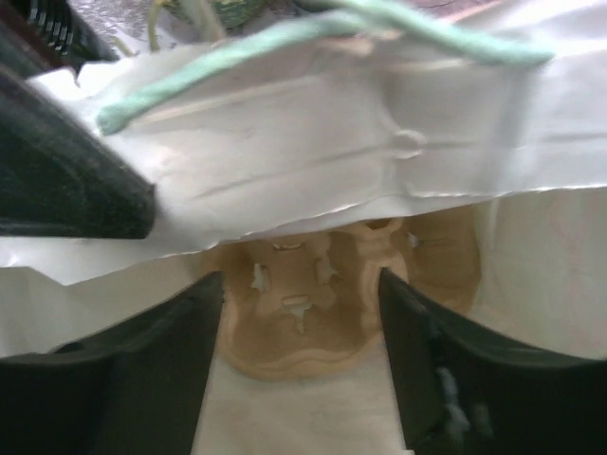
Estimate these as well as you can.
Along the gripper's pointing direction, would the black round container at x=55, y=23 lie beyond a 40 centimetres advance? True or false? False.
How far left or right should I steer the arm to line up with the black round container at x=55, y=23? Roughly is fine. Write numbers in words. Seventeen centimetres left.
